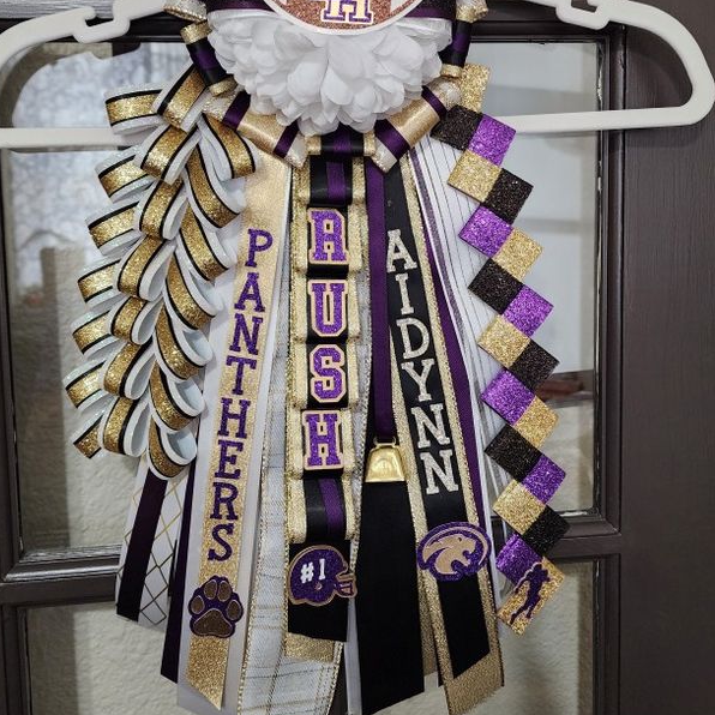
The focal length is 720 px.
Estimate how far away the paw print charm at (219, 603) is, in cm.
47.4
